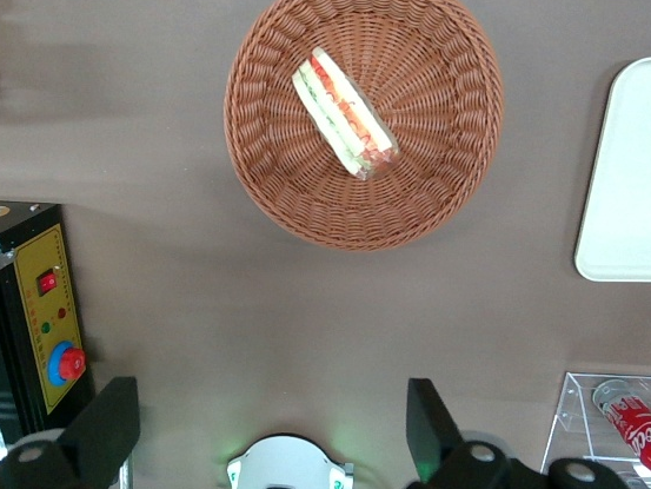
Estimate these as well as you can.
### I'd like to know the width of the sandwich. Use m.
0.052 m

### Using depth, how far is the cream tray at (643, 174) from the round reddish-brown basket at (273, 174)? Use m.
0.438 m

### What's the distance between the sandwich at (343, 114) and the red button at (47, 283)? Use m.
0.420 m

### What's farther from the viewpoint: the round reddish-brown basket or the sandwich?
the round reddish-brown basket

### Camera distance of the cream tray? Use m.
0.537 m

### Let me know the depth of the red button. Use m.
0.567 m

